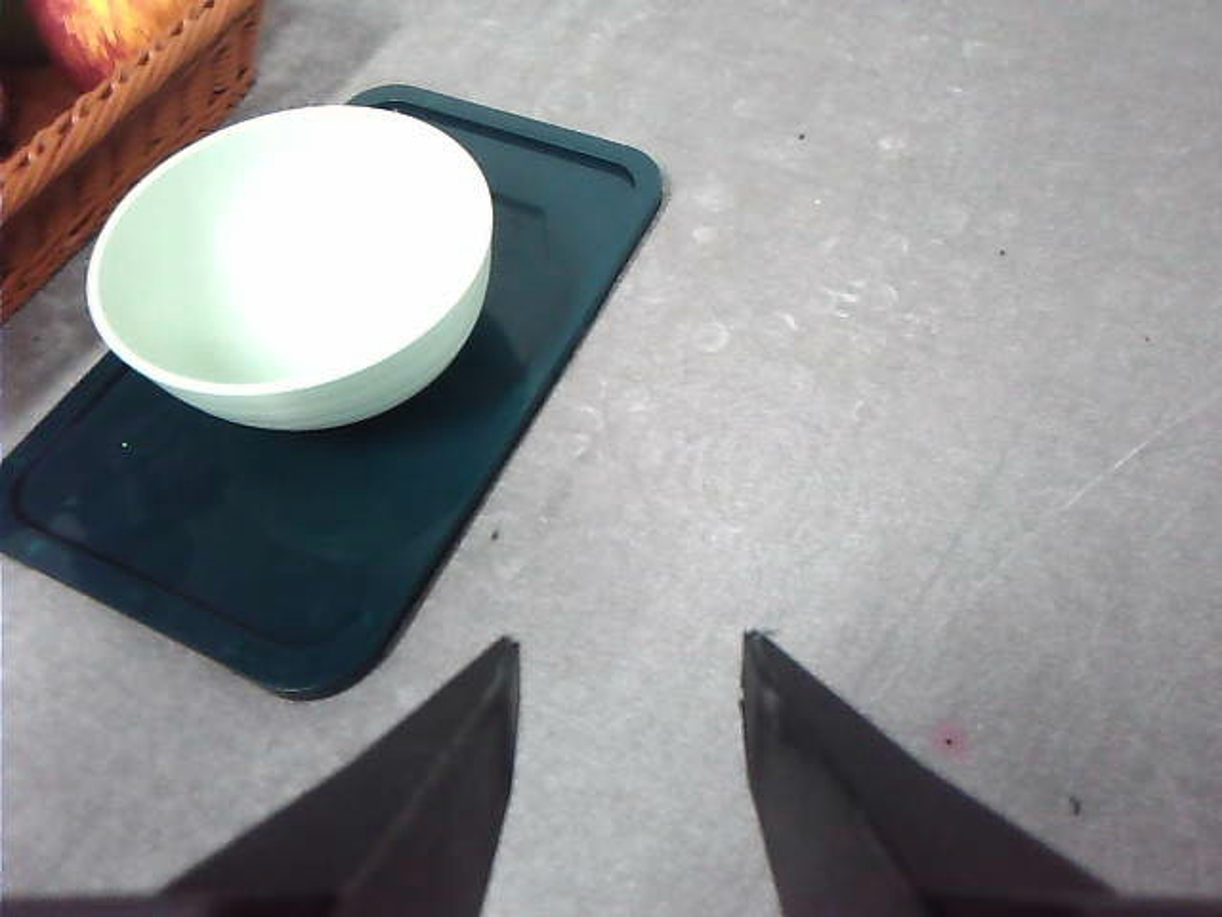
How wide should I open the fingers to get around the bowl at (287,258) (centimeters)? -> Just about 13.1 centimeters.
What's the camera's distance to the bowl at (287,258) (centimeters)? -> Looks like 33.9 centimeters.
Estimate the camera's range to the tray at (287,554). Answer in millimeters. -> About 292 millimeters.
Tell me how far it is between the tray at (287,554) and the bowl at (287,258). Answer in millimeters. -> 121 millimeters
